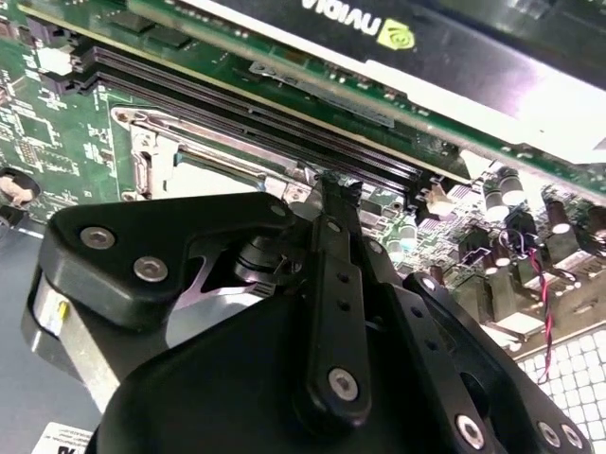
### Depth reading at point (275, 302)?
approx. 8.3 centimetres

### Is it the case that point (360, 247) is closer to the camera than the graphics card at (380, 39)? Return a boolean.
false

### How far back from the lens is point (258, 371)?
approx. 6.6 centimetres

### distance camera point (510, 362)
approx. 9.6 centimetres

